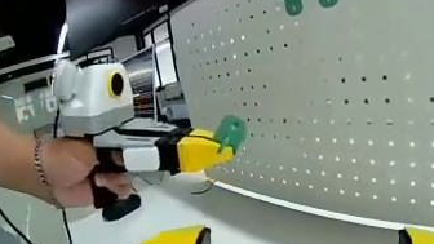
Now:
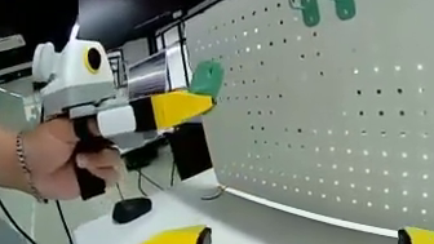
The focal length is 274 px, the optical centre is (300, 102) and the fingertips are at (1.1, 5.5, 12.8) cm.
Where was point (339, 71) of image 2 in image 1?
[323, 60]
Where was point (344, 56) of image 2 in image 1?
[328, 44]
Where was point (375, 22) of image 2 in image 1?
[359, 9]
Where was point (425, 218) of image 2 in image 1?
[414, 208]
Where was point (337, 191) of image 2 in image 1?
[324, 182]
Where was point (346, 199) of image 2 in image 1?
[334, 189]
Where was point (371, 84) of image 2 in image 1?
[355, 72]
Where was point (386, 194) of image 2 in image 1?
[374, 183]
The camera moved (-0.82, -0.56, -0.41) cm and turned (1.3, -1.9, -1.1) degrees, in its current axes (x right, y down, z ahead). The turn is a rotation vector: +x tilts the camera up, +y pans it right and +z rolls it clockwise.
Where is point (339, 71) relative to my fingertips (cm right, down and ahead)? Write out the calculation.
Match in image 1: (323, 60)
Lens distortion: small
With the camera's turn undone = (323, 60) rotated by (-1.3, 1.9, 1.1) degrees = (333, 67)
Parallax in x = 333 - 339 = -6 px, too small to triangulate
Estimated depth ≈ 33.8 cm
Right of the camera = (x - centre x) * depth / focal length = (339 - 300) * 33.8 / 274 = 4.8 cm
Down from the camera = (y - centre y) * depth / focal length = (71 - 102) * 33.8 / 274 = -3.8 cm
From the fingertips = (right, down, depth) - fingertips = (4.8, -3.8, 33.8) - (1.1, 5.5, 12.8) = (3.7, -9.3, 21.0) cm
Between the fingers? no
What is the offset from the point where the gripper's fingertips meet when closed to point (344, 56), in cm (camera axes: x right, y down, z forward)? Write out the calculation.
Match in image 1: (328, 44)
Lens distortion: small
With the camera's turn undone = (328, 44) rotated by (-1.3, 1.9, 1.1) degrees = (338, 51)
Parallax in x = 338 - 344 = -6 px, too small to triangulate
Estimated depth ≈ 32.6 cm
Right of the camera ≈ 5.4 cm
Down from the camera ≈ -5.7 cm
From the fingertips = (right, down, depth) - fingertips = (5.4, -5.7, 32.6) - (1.1, 5.5, 12.8) = (4.3, -11.2, 19.8) cm
Between the fingers? no
